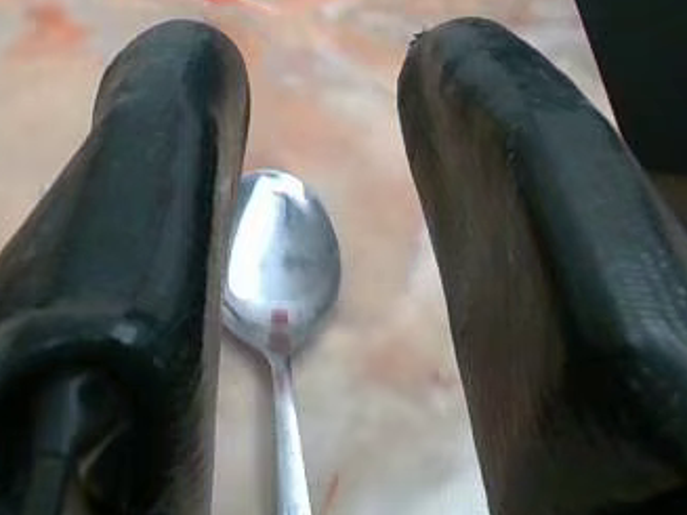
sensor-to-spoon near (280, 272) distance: 23.7 cm
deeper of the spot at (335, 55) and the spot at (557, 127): The spot at (335, 55)
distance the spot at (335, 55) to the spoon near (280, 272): 15.1 cm
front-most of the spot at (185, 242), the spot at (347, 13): The spot at (185, 242)
